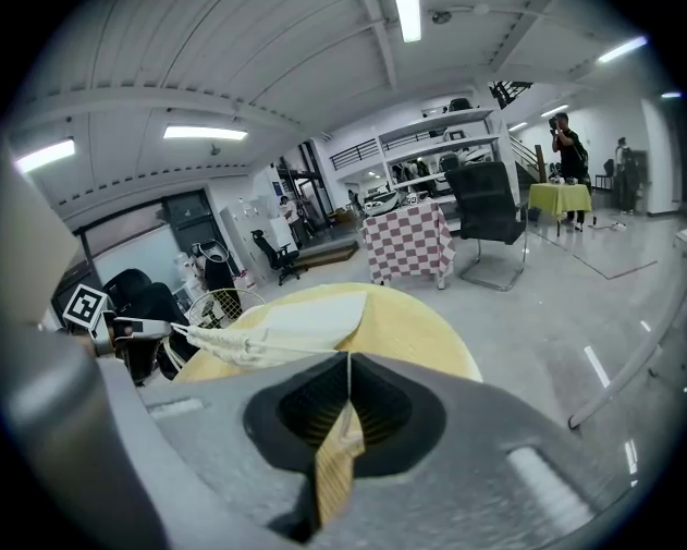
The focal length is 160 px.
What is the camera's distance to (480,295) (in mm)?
1107

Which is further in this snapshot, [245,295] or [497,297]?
[245,295]

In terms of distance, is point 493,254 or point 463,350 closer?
point 463,350

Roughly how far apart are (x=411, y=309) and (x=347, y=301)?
0.438 ft

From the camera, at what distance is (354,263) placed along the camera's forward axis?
2.726 meters

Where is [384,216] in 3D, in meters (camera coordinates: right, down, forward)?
(0.333, -0.474, 1.257)

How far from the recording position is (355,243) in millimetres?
3473

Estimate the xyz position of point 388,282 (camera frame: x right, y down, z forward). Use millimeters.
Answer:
(437, 75, 1574)

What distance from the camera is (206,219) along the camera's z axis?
2893 millimetres

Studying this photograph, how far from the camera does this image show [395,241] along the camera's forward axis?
132.1 centimetres

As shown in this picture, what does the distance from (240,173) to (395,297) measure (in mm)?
4697

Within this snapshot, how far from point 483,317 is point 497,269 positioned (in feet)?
2.275

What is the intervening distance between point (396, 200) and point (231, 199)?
371.8cm

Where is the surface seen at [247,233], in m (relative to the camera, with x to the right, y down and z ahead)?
(-1.989, -0.849, 3.086)

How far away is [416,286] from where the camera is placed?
1.551 m

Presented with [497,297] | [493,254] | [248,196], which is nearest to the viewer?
[497,297]

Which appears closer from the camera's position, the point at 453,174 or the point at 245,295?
the point at 453,174

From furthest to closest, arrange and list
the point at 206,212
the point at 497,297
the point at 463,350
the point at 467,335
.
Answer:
the point at 206,212, the point at 497,297, the point at 467,335, the point at 463,350

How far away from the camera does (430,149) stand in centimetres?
186.7

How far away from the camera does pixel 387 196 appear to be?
1.357 metres

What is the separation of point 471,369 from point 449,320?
112.1 centimetres

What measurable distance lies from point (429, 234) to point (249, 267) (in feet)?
11.106

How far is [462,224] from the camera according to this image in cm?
120.0
